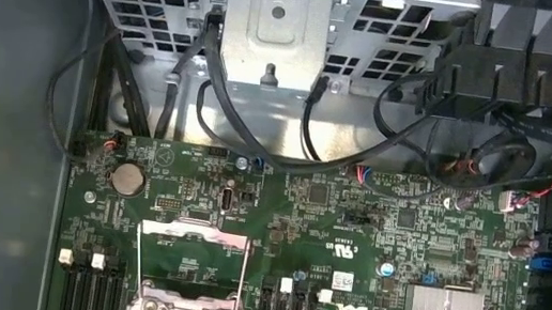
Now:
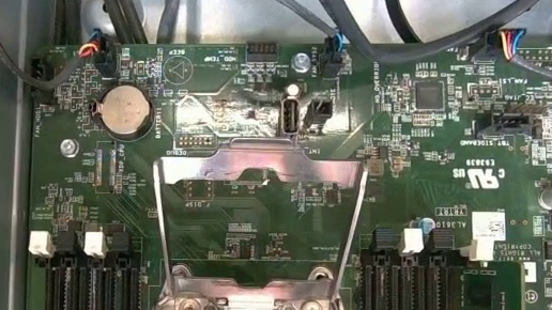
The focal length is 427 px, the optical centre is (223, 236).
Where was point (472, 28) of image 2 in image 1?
[346, 158]
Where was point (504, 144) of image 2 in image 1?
[360, 231]
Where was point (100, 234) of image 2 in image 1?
[102, 256]
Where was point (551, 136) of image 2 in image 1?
[389, 230]
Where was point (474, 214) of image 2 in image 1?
[335, 272]
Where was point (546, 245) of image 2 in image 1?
[375, 297]
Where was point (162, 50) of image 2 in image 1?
[156, 143]
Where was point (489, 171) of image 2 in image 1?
[348, 247]
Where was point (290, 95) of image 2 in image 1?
[228, 186]
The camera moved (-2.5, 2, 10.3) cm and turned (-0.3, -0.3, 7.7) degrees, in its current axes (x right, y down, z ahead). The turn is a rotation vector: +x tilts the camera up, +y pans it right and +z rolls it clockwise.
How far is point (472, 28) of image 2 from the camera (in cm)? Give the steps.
In image 1: (346, 158)
Lens distortion: small
Without the rotation = (346, 158) rotated by (0.3, 0.3, -7.7) degrees = (337, 140)
Disparity in x = 337 - 472 = -135 px
Pixels from centre = 337 - 223 = 114 px
Depth = (focal length * move right - pixels from centre * move ahead) / disparity = (427 * (-2.5) - 114 * 10.3) / (-135) = (-1067.5 - 1174.2) / (-135) = -2241.7 / (-135) = 16.6 cm
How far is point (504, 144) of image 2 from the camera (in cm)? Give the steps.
In image 1: (360, 231)
Lens distortion: small
Without the rotation = (360, 231) rotated by (0.3, 0.3, -7.7) degrees = (360, 210)
Disparity in x = 360 - 504 = -144 px
Pixels from centre = 360 - 223 = 137 px
Depth = (focal length * move right - pixels from centre * move ahead) / disparity = (427 * (-2.5) - 137 * 10.3) / (-144) = (-1067.5 - 1411.1) / (-144) = -2478.6 / (-144) = 17.2 cm
